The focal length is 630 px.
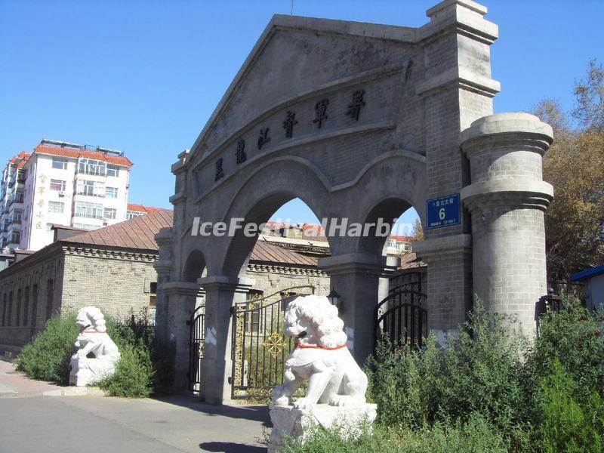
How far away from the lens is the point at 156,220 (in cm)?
2816

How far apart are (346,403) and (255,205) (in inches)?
278

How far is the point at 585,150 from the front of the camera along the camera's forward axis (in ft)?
70.8

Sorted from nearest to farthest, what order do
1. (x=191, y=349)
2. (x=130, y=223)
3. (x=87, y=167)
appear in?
(x=191, y=349), (x=130, y=223), (x=87, y=167)

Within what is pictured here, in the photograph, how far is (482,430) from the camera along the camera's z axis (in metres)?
6.24

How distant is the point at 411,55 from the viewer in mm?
10062

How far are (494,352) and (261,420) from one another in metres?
5.76

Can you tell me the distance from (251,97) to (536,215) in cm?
802

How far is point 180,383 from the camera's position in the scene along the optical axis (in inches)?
635

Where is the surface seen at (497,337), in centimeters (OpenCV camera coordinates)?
(235, 134, 754)

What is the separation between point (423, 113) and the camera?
31.9 ft

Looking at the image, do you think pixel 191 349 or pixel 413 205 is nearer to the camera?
pixel 413 205

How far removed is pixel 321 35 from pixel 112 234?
51.9 feet

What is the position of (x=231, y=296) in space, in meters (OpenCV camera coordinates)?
(-1.67, 1.65, 14.84)

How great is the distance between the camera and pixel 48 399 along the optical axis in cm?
1357

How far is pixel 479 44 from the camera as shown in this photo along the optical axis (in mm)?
9445

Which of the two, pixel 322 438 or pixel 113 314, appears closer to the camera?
pixel 322 438

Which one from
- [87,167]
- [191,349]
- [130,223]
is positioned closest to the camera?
[191,349]

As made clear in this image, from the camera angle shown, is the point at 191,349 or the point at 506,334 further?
the point at 191,349

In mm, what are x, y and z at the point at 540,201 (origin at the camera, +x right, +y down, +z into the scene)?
(3188, -337, 8367)

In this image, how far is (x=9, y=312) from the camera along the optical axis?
3531cm

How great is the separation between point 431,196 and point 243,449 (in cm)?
454

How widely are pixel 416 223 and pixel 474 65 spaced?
24.3 metres
